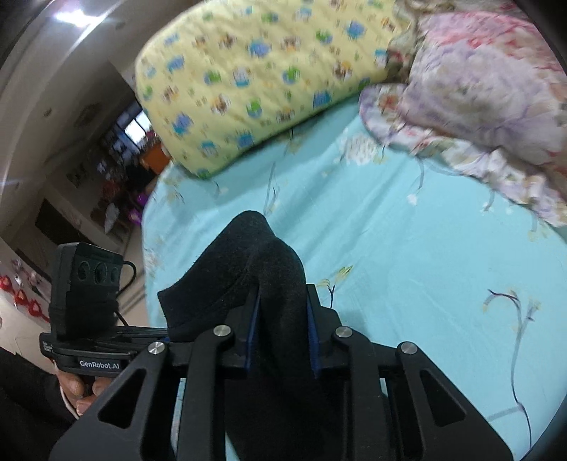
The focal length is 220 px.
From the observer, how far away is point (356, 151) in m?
0.254

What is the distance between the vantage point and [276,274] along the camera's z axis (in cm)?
12.1

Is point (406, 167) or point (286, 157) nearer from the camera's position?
point (406, 167)

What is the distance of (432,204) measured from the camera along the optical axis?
17.1 centimetres

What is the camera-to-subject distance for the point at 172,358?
6.6 centimetres

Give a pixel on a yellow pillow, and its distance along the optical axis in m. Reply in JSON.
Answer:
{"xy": [255, 78], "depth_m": 0.258}

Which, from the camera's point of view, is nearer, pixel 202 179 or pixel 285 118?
pixel 285 118

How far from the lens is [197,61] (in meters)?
0.245

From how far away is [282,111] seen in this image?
290mm

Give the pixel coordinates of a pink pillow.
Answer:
(489,92)

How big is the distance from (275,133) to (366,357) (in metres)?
0.344

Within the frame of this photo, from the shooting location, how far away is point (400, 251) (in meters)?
0.170

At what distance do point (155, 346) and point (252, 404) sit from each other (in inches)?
3.44

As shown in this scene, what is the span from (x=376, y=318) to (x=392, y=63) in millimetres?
340

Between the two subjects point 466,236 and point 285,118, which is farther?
point 285,118

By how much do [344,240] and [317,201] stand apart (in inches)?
2.52

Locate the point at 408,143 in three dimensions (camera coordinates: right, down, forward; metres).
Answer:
(0.151, -0.107, 0.211)

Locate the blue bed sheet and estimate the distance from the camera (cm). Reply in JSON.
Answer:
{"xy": [408, 255], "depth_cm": 16.5}

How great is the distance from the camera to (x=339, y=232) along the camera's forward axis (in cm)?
21.6

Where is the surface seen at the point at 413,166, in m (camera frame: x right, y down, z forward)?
(0.147, -0.075, 0.202)
